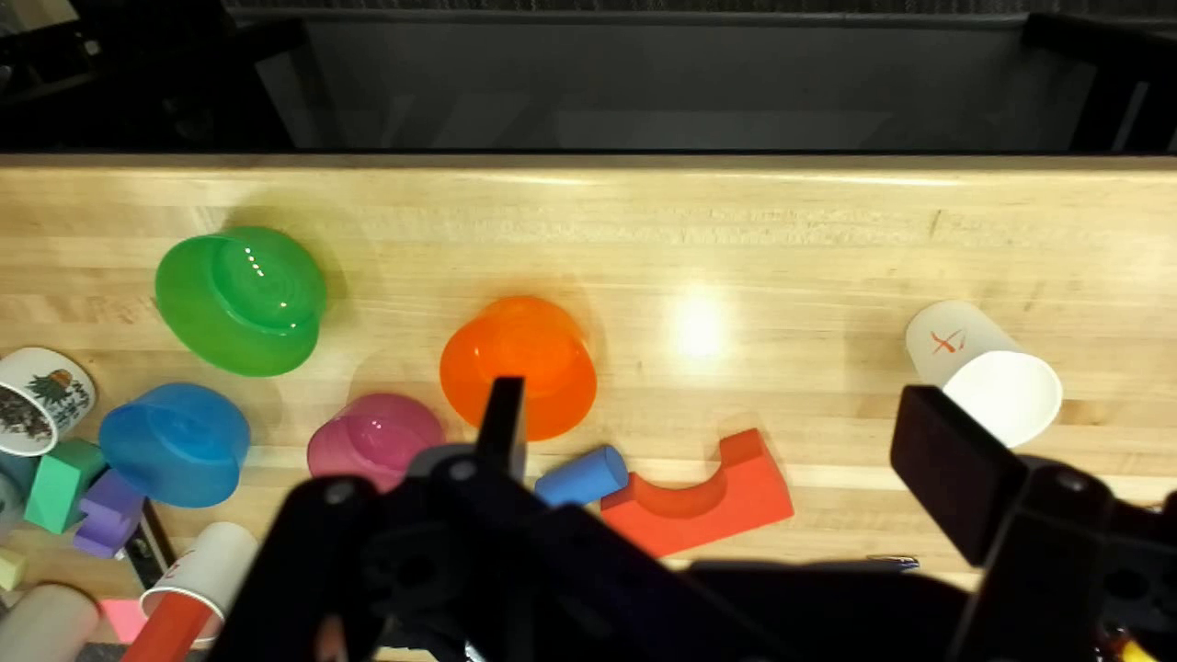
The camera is 45 cm above the table.
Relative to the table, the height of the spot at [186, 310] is 3 cm.
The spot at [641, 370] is 0 cm above the table.
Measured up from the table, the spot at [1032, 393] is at 9 cm.
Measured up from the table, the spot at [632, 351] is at 0 cm.
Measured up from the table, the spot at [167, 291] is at 4 cm.
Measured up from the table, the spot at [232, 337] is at 2 cm.
